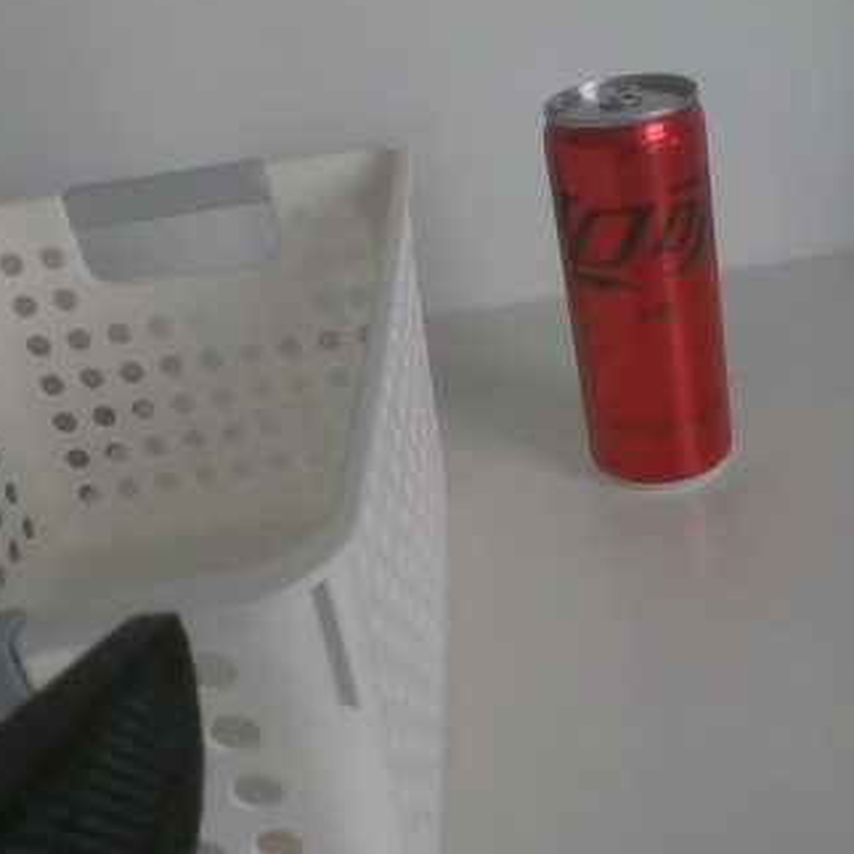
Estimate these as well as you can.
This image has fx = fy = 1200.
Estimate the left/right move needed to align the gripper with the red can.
Estimate: 3.0 centimetres right.

